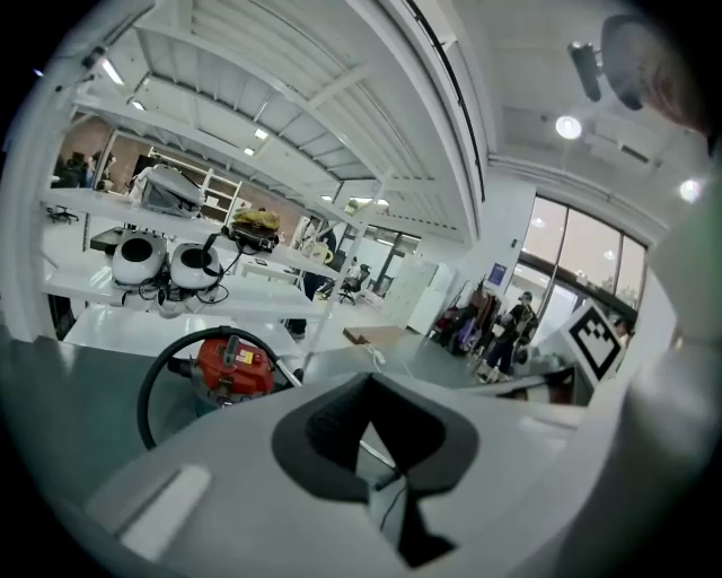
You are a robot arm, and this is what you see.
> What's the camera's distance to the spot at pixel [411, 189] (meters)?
2.721
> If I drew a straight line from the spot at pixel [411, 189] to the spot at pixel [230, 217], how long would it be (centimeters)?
502.7
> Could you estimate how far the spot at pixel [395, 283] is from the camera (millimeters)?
4301
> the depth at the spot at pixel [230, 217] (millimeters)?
4070
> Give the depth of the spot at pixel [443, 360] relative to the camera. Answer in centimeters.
253.6
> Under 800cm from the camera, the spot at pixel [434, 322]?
Yes.
